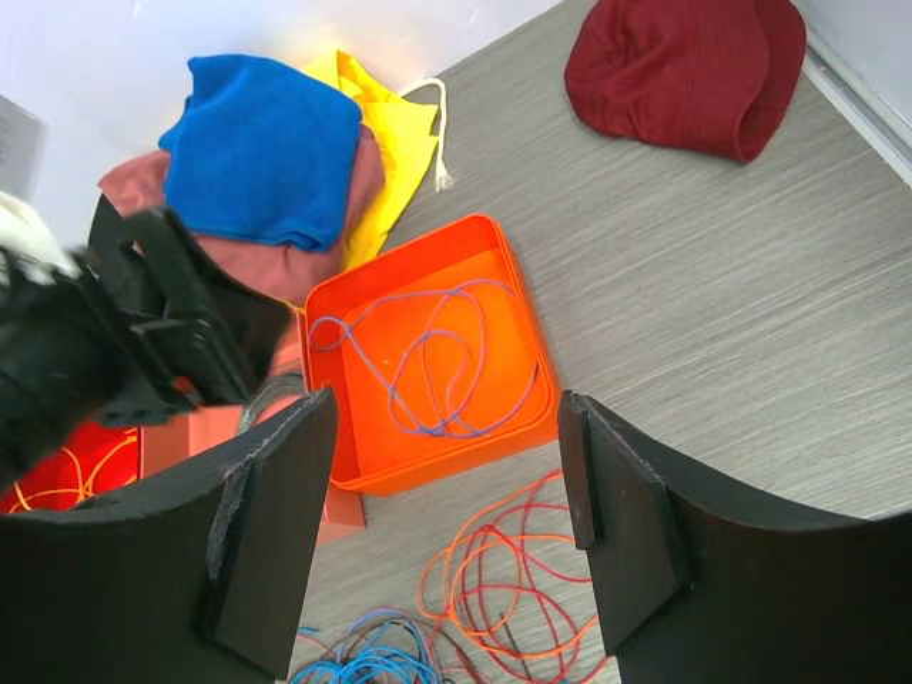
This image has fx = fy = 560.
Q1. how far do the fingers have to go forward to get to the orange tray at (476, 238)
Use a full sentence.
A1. The axial distance from the jaws to the orange tray at (476, 238) is 29.5 centimeters.

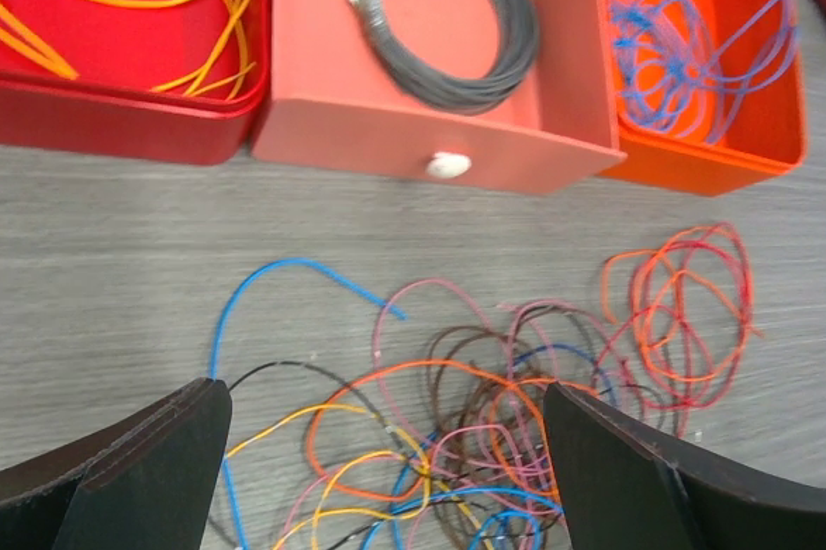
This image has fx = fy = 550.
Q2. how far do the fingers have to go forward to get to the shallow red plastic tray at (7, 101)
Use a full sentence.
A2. The axial distance from the jaws to the shallow red plastic tray at (7, 101) is 10.4 centimeters.

